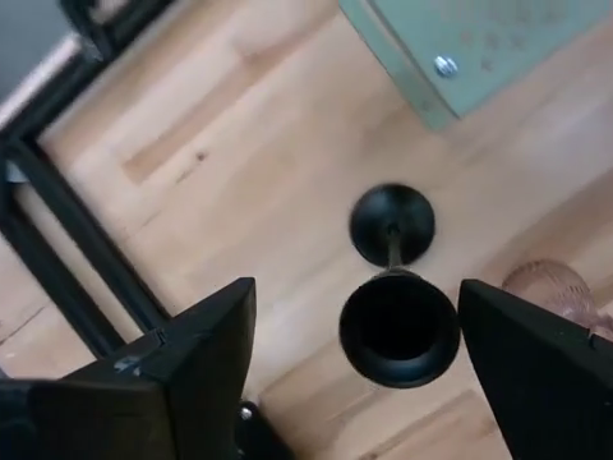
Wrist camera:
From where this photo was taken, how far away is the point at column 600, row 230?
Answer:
31.5 cm
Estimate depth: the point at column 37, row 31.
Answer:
137.5 cm
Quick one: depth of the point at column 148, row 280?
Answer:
41.1 cm
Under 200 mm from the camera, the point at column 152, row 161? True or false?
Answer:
false
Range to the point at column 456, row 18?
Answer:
19.1 cm
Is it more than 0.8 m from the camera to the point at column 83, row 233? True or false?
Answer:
false
